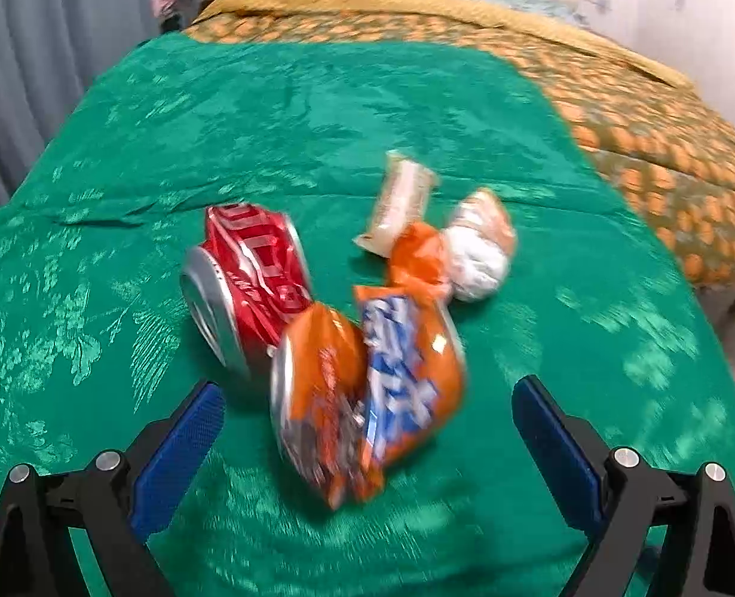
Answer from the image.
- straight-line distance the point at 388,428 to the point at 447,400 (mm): 23
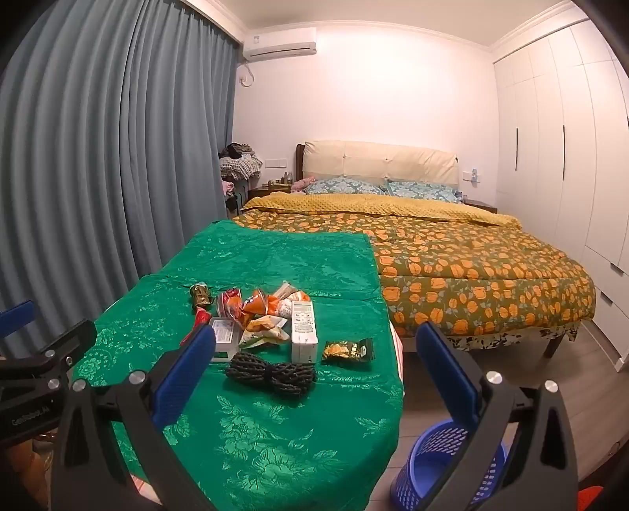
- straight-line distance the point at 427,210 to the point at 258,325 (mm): 1298
